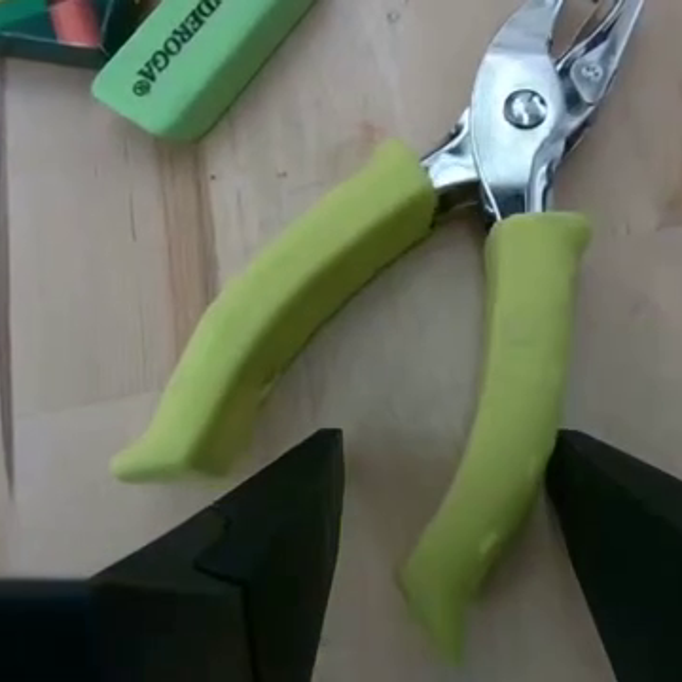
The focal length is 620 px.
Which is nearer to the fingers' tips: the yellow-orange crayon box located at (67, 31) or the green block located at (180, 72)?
Pretty sure it's the green block.
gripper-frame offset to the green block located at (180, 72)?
The fingertips will meet the green block located at (180, 72) after a gripper-frame move of 5.2 cm to the left, 6.5 cm up and 3.4 cm forward.
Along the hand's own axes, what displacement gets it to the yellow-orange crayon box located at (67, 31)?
The gripper should go 7.7 cm to the left, 7.4 cm up and 4.3 cm forward.
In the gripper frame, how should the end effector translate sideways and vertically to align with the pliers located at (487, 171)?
To line the gripper up with the pliers located at (487, 171) in its own frame, it should move 0.7 cm to the right and 4.7 cm up.
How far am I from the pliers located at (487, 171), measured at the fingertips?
Something like 5.1 cm.
